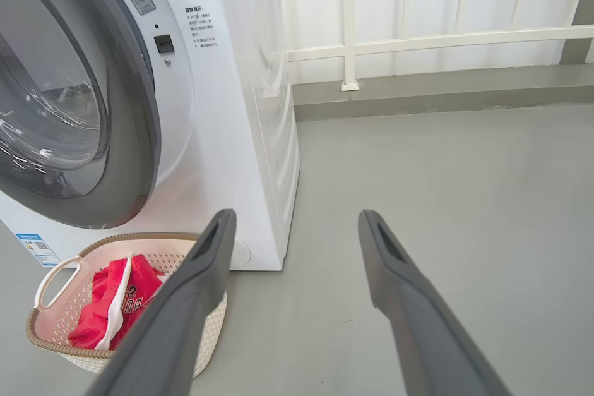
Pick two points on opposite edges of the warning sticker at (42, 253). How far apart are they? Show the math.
Actual span: about 10.1 cm
Edges: (26, 234), (54, 266)
Span in pixels = sqrt((54 - 26)^2 + (266 - 234)^2) = 43 px
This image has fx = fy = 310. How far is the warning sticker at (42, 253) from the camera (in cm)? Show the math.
Distance from the camera = focal length * actual span / span in pixels = 310 * 10.1 / 43 = 72.8 cm
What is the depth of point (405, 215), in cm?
77.9
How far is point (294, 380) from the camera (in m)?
0.505
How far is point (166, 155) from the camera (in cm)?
52.3
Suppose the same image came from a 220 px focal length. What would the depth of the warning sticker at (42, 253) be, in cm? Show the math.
Distance from the camera = focal length * actual span / span in pixels = 220 * 10.1 / 43 = 51.7 cm
